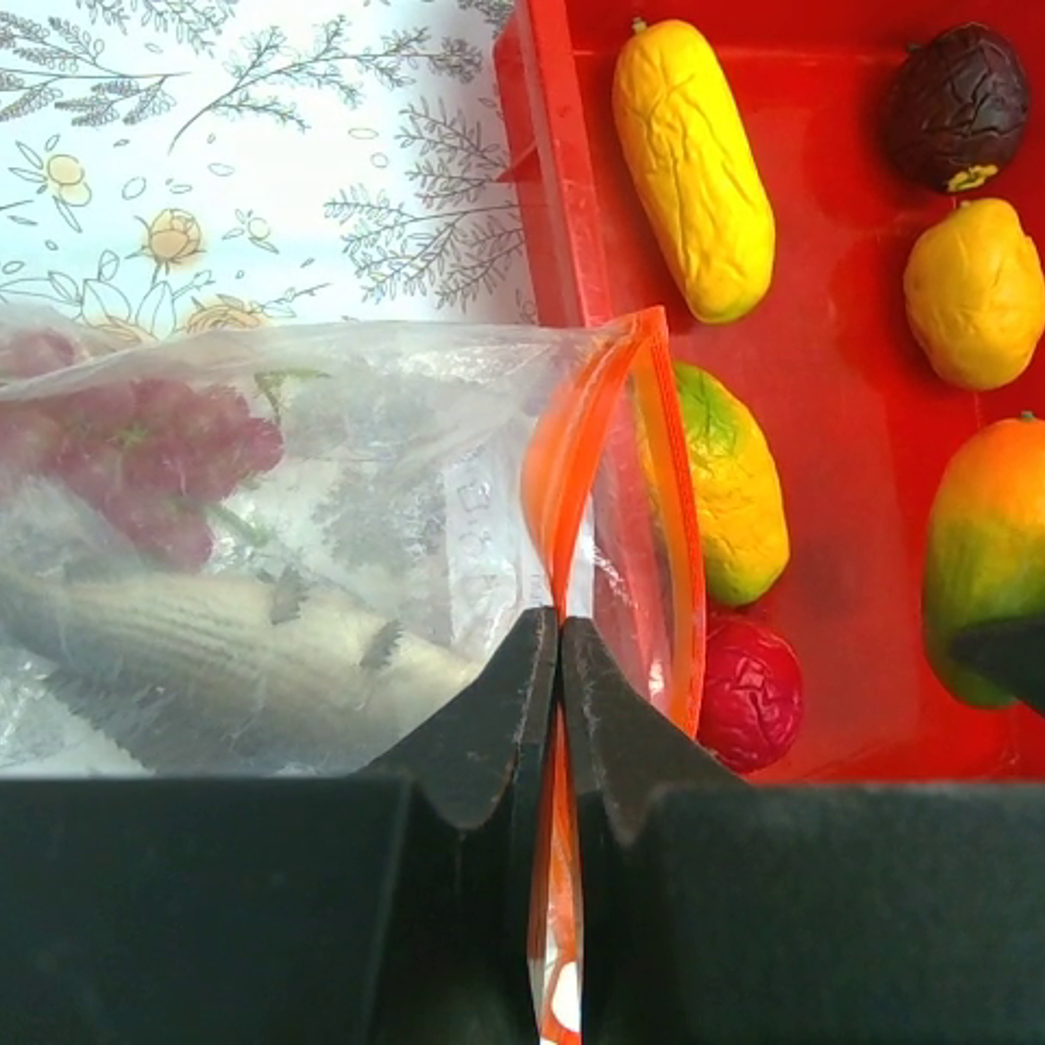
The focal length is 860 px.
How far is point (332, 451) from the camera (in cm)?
30.2
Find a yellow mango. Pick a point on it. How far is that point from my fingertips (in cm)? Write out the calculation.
Where the fingertips would meet: at (558, 634), depth ≈ 14.9 cm
Yellow mango: at (682, 136), depth ≈ 33.6 cm
Ahead = object depth − fingertip depth = 33.6 − 14.9 = 18.7 cm
Right of the fingertips ≈ 4.7 cm
Down from the fingertips ≈ -17.4 cm
Distance = √(ahead² + right² + down²) = √(18.7² + 4.7² + (-17.4)²) = 26.0 cm
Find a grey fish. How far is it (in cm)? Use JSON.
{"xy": [199, 673], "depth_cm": 27.4}
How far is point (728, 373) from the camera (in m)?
0.400
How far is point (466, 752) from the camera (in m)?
0.085
